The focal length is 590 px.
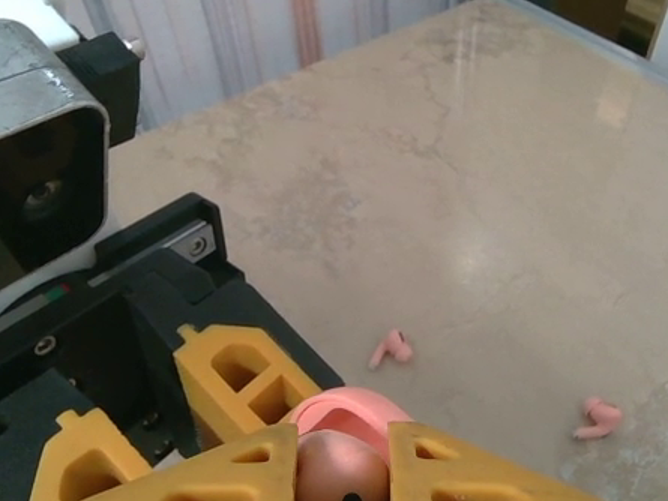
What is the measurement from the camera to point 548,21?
702 mm

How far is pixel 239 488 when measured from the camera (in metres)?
0.072

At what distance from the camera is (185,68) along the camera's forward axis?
67.3 centimetres

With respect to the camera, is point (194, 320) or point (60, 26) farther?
point (194, 320)

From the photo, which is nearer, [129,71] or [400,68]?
[129,71]

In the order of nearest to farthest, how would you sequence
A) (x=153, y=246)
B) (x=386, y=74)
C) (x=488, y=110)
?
(x=153, y=246), (x=488, y=110), (x=386, y=74)

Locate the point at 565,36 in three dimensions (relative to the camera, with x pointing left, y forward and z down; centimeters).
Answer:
(-26.9, 67.6, -24.9)

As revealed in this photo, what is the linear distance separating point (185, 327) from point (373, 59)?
60.0 cm

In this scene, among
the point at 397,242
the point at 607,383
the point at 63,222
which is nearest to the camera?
the point at 63,222

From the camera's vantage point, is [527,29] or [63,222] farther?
[527,29]

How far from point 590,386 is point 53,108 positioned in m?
0.384

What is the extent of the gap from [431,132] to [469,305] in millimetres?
210

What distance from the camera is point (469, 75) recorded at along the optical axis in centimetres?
64.1

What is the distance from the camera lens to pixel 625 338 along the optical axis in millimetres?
409

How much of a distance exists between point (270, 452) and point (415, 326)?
1.175ft

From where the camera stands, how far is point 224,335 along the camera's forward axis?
13.5cm

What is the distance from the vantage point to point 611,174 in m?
0.519

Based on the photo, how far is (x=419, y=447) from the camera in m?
0.084

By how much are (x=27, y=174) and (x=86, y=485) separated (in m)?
0.061

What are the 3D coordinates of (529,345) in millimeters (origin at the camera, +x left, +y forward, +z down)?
(-137, 413, 67)

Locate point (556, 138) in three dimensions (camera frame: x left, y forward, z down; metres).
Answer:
(-0.212, 0.557, -0.107)

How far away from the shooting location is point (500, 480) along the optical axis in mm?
73

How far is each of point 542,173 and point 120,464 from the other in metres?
0.487
